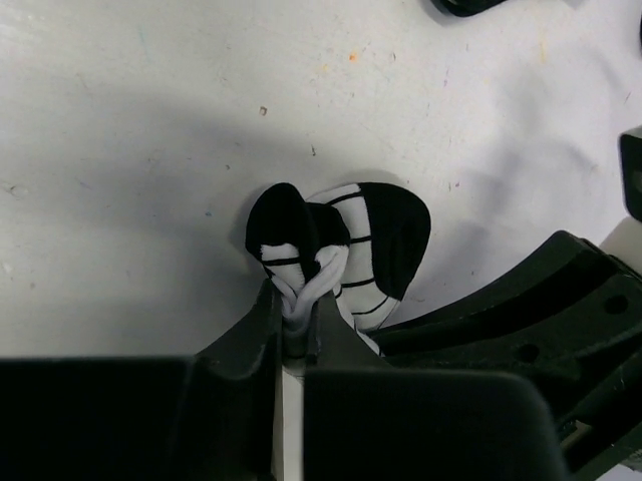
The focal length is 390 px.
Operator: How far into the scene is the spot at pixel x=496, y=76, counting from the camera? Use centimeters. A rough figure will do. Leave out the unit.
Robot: 21
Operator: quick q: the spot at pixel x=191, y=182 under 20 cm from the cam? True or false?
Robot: True
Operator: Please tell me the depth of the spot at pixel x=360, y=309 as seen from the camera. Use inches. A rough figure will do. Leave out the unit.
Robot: 7
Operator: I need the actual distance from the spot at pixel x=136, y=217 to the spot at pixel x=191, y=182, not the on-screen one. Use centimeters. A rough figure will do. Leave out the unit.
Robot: 2
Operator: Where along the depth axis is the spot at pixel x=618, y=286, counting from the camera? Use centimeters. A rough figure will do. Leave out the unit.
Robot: 14
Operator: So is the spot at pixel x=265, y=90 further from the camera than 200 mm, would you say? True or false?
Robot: False
